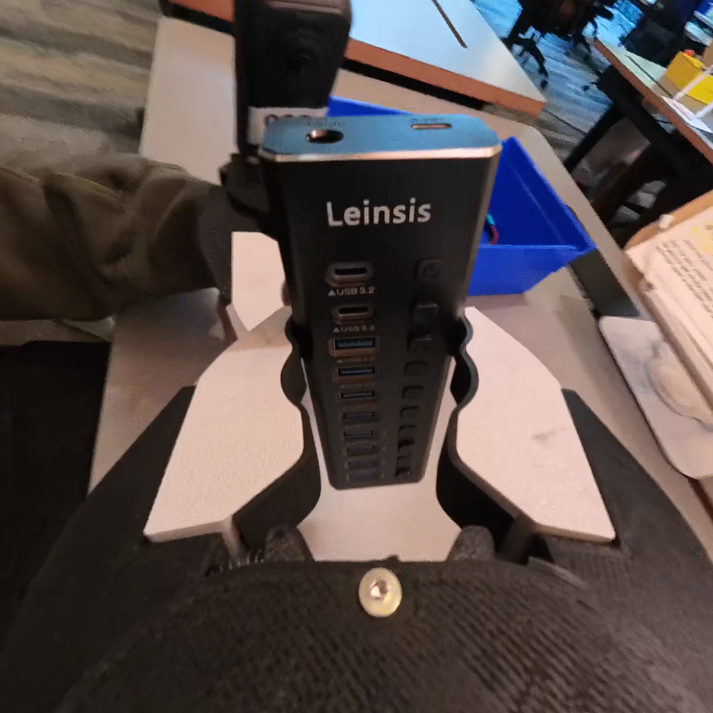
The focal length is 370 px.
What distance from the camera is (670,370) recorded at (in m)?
0.490

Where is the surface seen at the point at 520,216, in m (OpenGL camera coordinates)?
(0.230, 0.196, -0.486)

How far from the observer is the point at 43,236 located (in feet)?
0.831

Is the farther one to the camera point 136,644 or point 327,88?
point 327,88

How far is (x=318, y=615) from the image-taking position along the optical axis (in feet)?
0.165

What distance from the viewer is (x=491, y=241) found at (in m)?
0.512

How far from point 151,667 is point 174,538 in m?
0.019

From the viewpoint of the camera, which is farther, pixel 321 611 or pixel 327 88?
pixel 327 88

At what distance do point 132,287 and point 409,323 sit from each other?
25.1 cm

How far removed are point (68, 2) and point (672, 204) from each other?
2.942 meters

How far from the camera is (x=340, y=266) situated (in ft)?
0.299

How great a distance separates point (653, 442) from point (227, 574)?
53.8 cm

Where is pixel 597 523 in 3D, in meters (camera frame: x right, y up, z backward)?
(0.041, -0.028, -0.062)

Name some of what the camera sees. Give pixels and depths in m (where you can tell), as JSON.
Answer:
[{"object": "blue bin", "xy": [534, 238]}, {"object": "black USB hub", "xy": [382, 266], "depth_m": 0.092}]

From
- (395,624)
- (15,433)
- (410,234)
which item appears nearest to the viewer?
(395,624)

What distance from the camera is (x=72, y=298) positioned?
0.285 metres

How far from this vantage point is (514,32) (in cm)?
252.8

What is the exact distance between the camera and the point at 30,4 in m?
1.561
